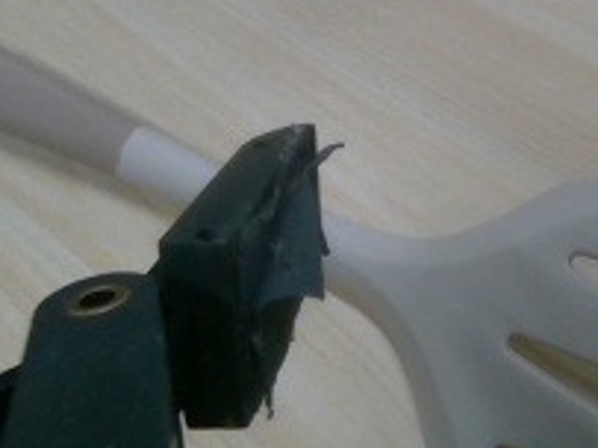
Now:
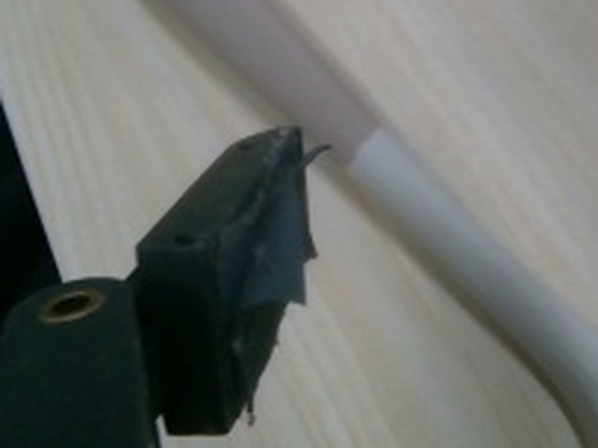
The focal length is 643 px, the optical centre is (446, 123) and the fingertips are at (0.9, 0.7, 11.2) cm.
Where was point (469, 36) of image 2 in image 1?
[230, 49]
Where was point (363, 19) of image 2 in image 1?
[128, 61]
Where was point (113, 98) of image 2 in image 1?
out of view
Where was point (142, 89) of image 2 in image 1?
out of view
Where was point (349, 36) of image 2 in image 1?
[116, 78]
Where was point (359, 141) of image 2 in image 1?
[121, 143]
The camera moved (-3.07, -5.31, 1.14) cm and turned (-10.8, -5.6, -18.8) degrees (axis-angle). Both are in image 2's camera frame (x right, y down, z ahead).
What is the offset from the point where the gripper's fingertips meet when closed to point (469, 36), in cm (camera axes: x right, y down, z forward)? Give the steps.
Match in image 1: (230, 49)
Lens distortion: small
With the camera's turn undone = (230, 49) rotated by (10.8, 5.6, 18.8) degrees = (344, -131)
Disparity in y = -131 - 36 = -167 px
Pixels from centre = -131 - 123 = -254 px
Depth = (focal length * move down - pixels from centre * move ahead) / disparity = (643 * (-5.31) - (-254) * 1.14) / (-167) = (-3414.33 - (-289.56)) / (-167) = -3124.77 / (-167) = 18.7 cm
Right of the camera = (x - centre x) * depth / focal length = (469 - 446) * 18.7 / 643 = 0.7 cm
Down from the camera = (y - centre y) * depth / focal length = (36 - 123) * 18.7 / 643 = -2.5 cm
From the fingertips = (right, down, depth) - fingertips = (0.7, -2.5, 18.7) - (0.9, 0.7, 11.2) = (-0.2, -3.2, 7.5) cm
Would the fingertips close on that exact spot? no
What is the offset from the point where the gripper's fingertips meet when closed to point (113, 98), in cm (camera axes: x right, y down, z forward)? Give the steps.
Match in image 1: out of view, so can't triangulate
Depth by eye ≈ 18.2 cm
Right of the camera = (x - centre x) * depth / focal length = (113 - 446) * 18.2 / 643 = -9.4 cm
Down from the camera = (y - centre y) * depth / focal length = (98 - 123) * 18.2 / 643 = -0.7 cm
From the fingertips = (right, down, depth) - fingertips = (-9.4, -0.7, 18.2) - (0.9, 0.7, 11.2) = (-10.3, -1.4, 7.0) cm
Would the fingertips close on that exact spot? no
